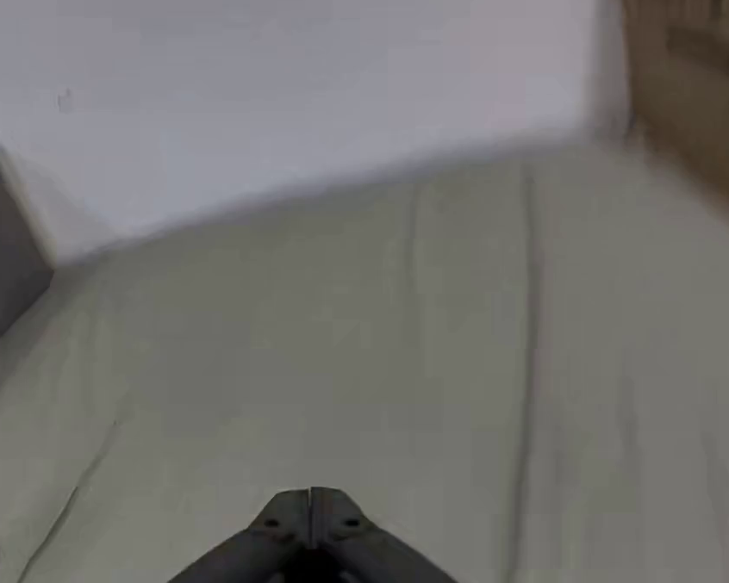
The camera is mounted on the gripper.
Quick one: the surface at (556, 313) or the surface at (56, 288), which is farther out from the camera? The surface at (56, 288)
